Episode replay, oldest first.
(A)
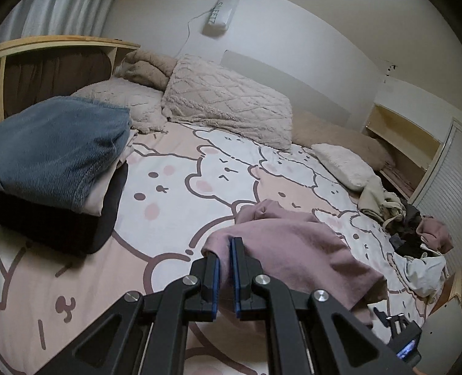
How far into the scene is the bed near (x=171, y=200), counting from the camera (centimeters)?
The distance between the lens and the bed near (x=171, y=200) is 37.6 cm.
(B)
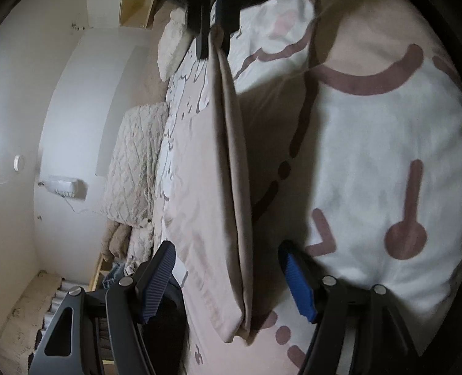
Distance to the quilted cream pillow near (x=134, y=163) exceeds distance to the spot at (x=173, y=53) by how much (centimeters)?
The depth of the quilted cream pillow near (x=134, y=163) exceeds that of the spot at (x=173, y=53) by 18.3 cm.
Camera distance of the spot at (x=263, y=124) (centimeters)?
Measured from the camera, the spot at (x=263, y=124) is 14.5 cm away.
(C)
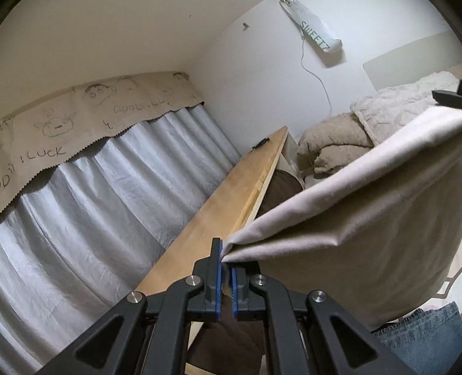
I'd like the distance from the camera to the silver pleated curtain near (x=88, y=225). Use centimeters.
The distance between the camera and the silver pleated curtain near (x=88, y=225) comes out to 38.0 cm.
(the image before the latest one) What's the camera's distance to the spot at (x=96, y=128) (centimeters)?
The camera is separated from the spot at (x=96, y=128) by 107.3 cm.
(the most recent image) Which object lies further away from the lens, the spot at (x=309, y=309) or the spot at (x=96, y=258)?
Comparing the spot at (x=309, y=309) with the spot at (x=96, y=258), the object at greater depth is the spot at (x=96, y=258).
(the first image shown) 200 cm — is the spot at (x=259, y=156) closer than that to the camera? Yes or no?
yes
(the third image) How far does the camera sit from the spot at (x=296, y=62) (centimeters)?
The z-distance from the camera to the spot at (x=296, y=62) is 74.9 cm.
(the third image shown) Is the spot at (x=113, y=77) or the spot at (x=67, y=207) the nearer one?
Weighing the spot at (x=113, y=77) against the spot at (x=67, y=207) for camera distance, the nearer is the spot at (x=67, y=207).
